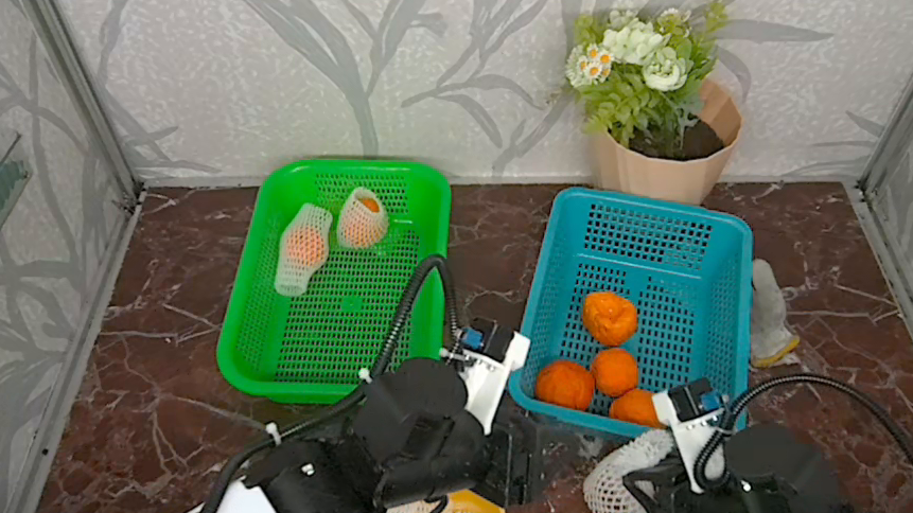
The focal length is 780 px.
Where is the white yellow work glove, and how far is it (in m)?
(775, 339), 1.040 m
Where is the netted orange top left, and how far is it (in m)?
(305, 237), 1.069 m
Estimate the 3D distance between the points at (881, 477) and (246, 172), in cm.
99.3
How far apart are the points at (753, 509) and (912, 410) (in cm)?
51.6
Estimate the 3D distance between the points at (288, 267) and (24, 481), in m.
0.41
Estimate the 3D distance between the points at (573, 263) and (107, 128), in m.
0.71
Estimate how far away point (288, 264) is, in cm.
105.9
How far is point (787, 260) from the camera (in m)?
1.14
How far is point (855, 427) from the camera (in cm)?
96.7
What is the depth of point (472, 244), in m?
1.16
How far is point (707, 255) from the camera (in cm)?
107.7
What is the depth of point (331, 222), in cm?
111.8
